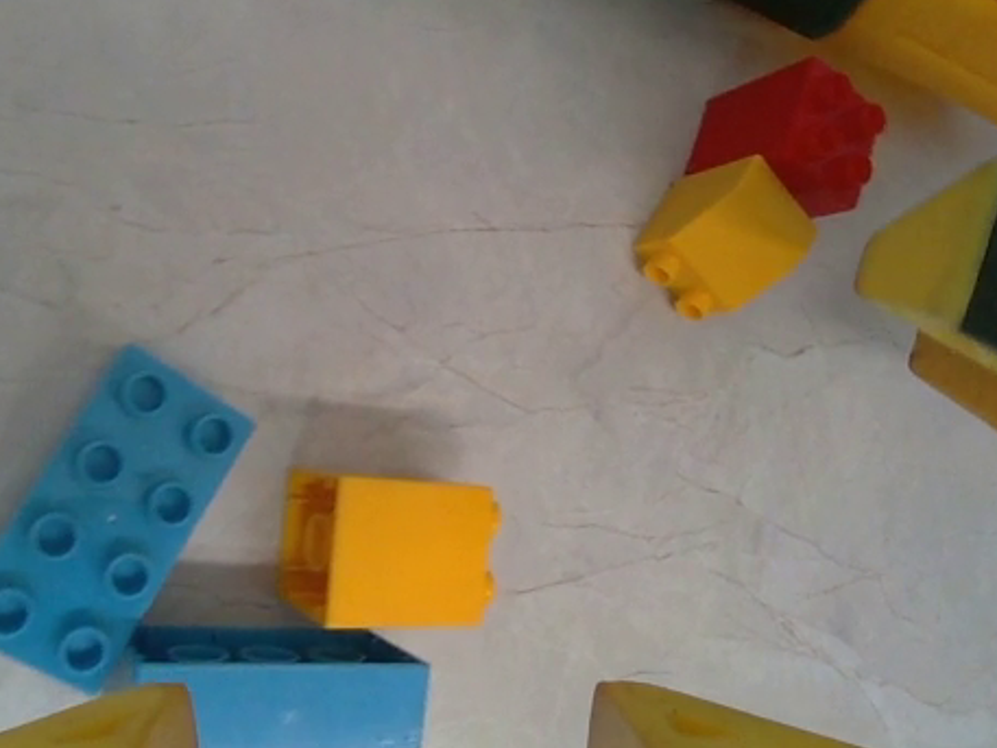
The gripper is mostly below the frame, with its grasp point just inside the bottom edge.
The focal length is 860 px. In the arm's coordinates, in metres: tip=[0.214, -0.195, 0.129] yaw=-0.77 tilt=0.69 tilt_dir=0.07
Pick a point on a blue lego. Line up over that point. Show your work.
Blue lego: pixel (59, 594)
Going straight down, the gripper lands at: (170, 599)
Error right in the picture: about -0.021 m
Error up in the picture: about 0.003 m
Picture right, in the arm's axes = (cos(yaw), sin(yaw)) = (cos(-0.77), sin(-0.77)) = (0.718, -0.696)
Picture up, in the arm's axes = (-sin(yaw), cos(yaw)) = (0.696, 0.718)
Move = error right * picture right + error up * picture up = -0.021 * (0.718, -0.696) + 0.003 * (0.696, 0.718) = (-0.013, 0.017) m
Target = tip + move = (0.214, -0.195) + (-0.013, 0.017) = (0.201, -0.178) m
Distance to move = sqrt((-0.013)^2 + 0.017^2) = 0.021 m
Already lined up (within 0.02 m)? 0.021 >= 0.02, so no
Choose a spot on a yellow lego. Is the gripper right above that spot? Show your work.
Yellow lego: pixel (380, 555)
Going straight down, the gripper lands at: (170, 599)
Error right in the picture: about 0.041 m
Error up in the picture: about 0.008 m
Picture right, in the arm's axes = (cos(yaw), sin(yaw)) = (cos(-0.77), sin(-0.77)) = (0.718, -0.696)
Picture up, in the arm's axes = (-sin(yaw), cos(yaw)) = (0.696, 0.718)
Move = error right * picture right + error up * picture up = 0.041 * (0.718, -0.696) + 0.008 * (0.696, 0.718) = (0.035, -0.023) m
Target = tip + move = (0.214, -0.195) + (0.035, -0.023) = (0.249, -0.218) m
Distance to move = sqrt(0.035^2 + (-0.023)^2) = 0.042 m
Lined up (within 0.02 m)? 0.042 >= 0.02, so no
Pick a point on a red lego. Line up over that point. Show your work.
Red lego: pixel (801, 118)
Going straight down, the gripper lands at: (170, 599)
Error right in the picture: about 0.164 m
Error up in the picture: about 0.119 m
Picture right, in the arm's axes = (cos(yaw), sin(yaw)) = (cos(-0.77), sin(-0.77)) = (0.718, -0.696)
Picture up, in the arm's axes = (-sin(yaw), cos(yaw)) = (0.696, 0.718)
Move = error right * picture right + error up * picture up = 0.164 * (0.718, -0.696) + 0.119 * (0.696, 0.718) = (0.201, -0.029) m
Target = tip + move = (0.214, -0.195) + (0.201, -0.029) = (0.415, -0.224) m
Distance to move = sqrt(0.201^2 + (-0.029)^2) = 0.203 m
Already lined up (within 0.02 m)? 0.203 >= 0.02, so no
